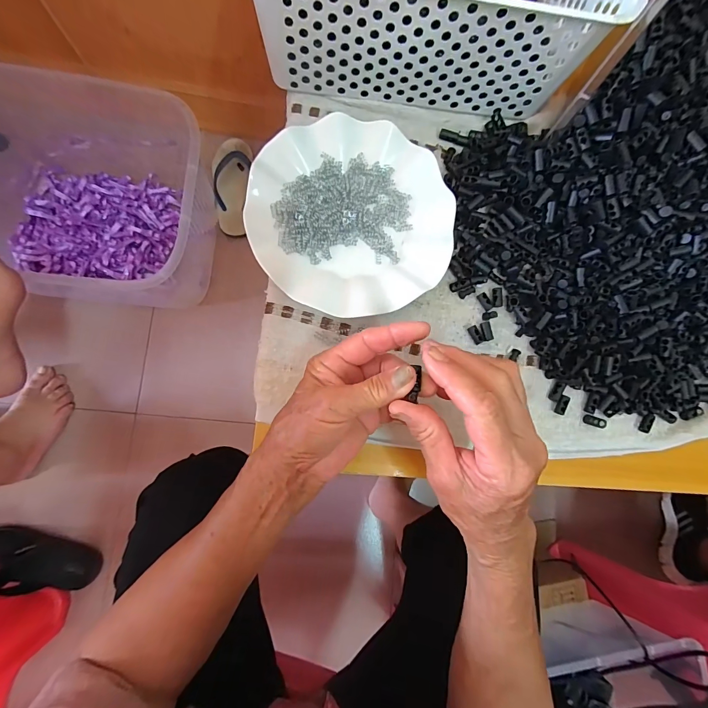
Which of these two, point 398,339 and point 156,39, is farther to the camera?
point 156,39

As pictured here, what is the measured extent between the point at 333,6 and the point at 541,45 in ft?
0.553

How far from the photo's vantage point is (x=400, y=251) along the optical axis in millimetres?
327

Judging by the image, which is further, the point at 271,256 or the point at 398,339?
the point at 271,256

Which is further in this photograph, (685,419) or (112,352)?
(112,352)

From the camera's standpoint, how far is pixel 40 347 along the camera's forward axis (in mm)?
717

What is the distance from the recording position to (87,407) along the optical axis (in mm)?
737

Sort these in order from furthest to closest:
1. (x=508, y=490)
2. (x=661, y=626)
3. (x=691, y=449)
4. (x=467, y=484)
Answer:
(x=661, y=626) > (x=691, y=449) > (x=467, y=484) > (x=508, y=490)

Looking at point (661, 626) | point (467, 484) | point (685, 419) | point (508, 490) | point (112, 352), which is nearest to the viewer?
point (508, 490)

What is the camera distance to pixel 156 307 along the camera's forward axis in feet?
2.522

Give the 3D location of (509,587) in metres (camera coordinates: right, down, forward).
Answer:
(0.107, 0.160, 0.237)

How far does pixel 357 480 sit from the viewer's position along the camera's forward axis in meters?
0.860

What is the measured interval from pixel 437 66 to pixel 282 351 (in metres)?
0.284

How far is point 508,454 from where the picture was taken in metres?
0.195

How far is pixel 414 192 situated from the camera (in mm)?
330

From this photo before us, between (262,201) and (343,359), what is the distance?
0.163 meters

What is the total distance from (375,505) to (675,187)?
715 millimetres

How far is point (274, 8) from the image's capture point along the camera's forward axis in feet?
0.855

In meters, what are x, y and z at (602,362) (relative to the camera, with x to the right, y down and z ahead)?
(0.229, 0.008, 0.319)

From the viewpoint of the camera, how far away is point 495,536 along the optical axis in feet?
0.730

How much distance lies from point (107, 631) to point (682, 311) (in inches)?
21.41

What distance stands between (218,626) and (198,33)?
848mm

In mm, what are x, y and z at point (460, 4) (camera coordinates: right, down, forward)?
(78, -255, 252)
